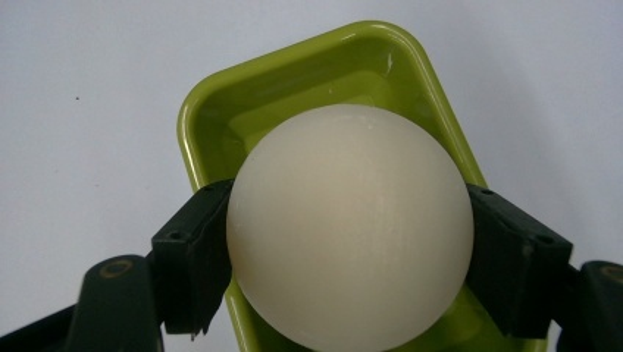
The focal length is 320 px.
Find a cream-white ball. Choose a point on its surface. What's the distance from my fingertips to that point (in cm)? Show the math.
Where the fingertips would meet: pixel (336, 194), depth ≈ 11.2 cm
Cream-white ball: pixel (351, 222), depth ≈ 6.4 cm
Ahead = object depth − fingertip depth = 6.4 − 11.2 = -4.8 cm
Right of the fingertips ≈ -0.1 cm
Down from the fingertips ≈ 0.3 cm
Distance = √(ahead² + right² + down²) = √((-4.8)² + (-0.1)² + 0.3²) = 4.8 cm
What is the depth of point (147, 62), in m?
0.159
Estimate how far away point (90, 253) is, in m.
0.145
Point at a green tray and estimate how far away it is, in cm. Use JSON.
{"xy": [360, 65], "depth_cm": 12.4}
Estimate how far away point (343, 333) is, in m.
0.066
